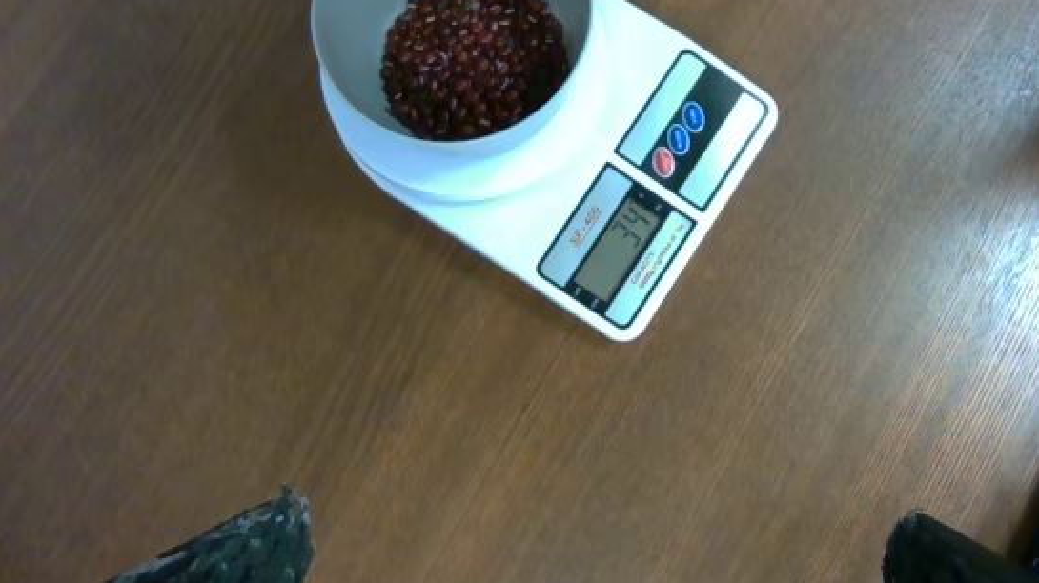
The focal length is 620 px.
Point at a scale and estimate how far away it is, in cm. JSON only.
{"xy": [591, 216], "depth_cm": 31.4}
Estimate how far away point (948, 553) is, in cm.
8.3
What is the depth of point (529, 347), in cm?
32.9
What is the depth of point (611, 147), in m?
0.317
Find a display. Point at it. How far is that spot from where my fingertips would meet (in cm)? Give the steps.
Where the fingertips would meet: pixel (600, 541), depth ≈ 9.5 cm
Display: pixel (633, 225), depth ≈ 31.6 cm
Ahead = object depth − fingertip depth = 31.6 − 9.5 = 22.1 cm
Right of the fingertips ≈ 1.5 cm
Down from the fingertips ≈ -8.3 cm
Straight-line distance = √(ahead² + right² + down²) = √(22.1² + 1.5² + (-8.3)²) = 23.7 cm
